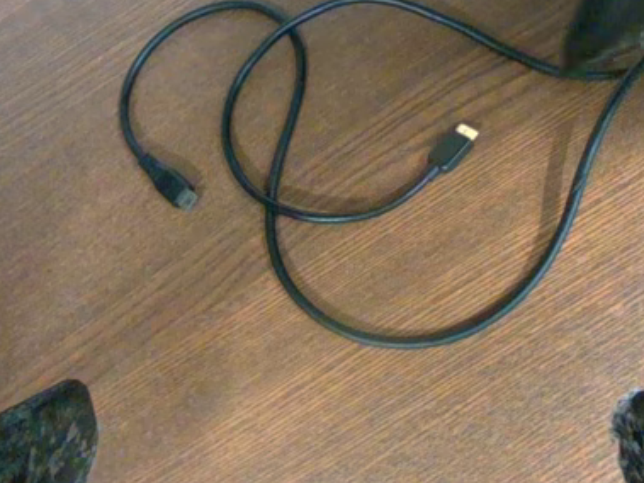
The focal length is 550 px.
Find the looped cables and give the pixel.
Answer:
(271, 206)

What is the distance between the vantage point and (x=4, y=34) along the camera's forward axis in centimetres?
40.2

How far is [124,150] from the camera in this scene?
1.131ft

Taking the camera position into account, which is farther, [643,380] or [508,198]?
[508,198]

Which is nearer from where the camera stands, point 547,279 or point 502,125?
point 547,279

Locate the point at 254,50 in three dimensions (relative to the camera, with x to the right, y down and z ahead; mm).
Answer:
(-41, -117, 336)

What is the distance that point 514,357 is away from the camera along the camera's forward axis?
249 millimetres

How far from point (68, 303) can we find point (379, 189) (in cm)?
18.9

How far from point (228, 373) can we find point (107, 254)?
10.4 centimetres

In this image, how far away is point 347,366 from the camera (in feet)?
0.890

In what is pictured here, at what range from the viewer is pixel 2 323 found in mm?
337

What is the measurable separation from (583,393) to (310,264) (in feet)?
0.472

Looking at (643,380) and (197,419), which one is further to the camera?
(197,419)

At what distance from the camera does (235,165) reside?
0.315 m

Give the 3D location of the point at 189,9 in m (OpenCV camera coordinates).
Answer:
(-0.085, -0.151, 0.360)

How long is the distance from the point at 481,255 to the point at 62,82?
294 millimetres

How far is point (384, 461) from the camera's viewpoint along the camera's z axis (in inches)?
10.06

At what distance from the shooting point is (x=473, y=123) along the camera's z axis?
283 mm
